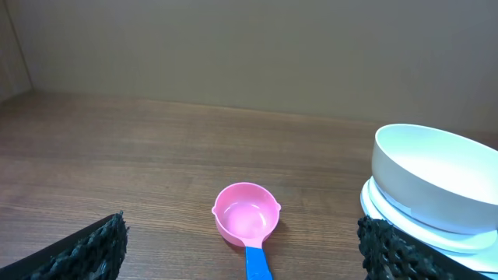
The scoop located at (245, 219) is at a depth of 0.308 metres.
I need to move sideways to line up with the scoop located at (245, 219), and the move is 0.005 metres to the left.
